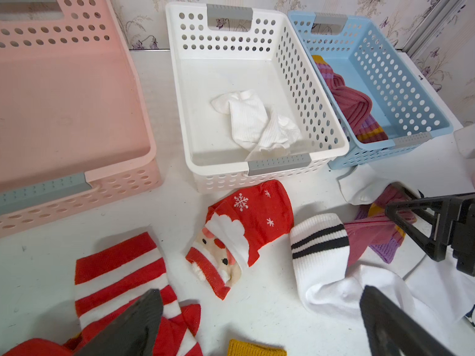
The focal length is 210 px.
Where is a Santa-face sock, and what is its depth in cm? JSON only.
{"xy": [249, 219], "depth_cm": 27.8}
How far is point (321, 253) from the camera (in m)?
0.241
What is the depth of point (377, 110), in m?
0.453
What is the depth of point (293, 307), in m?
0.257
